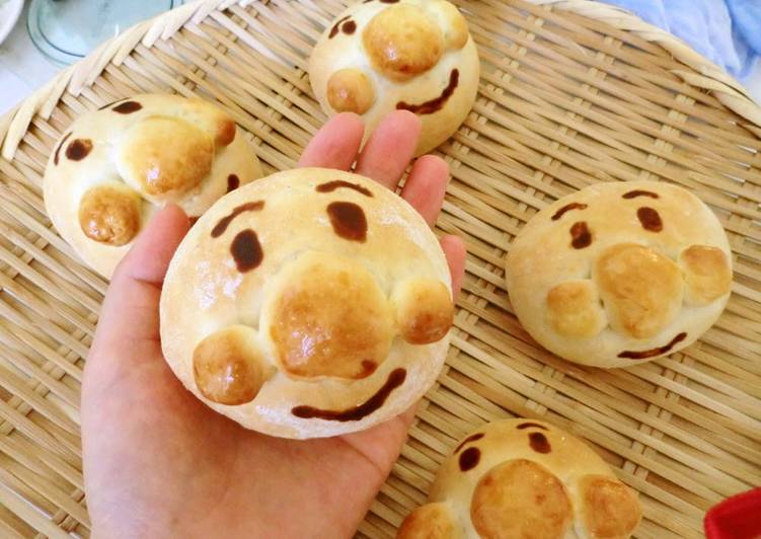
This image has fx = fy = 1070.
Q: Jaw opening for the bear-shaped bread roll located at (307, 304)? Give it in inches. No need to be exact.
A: 4
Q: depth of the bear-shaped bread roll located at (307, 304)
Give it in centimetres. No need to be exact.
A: 33
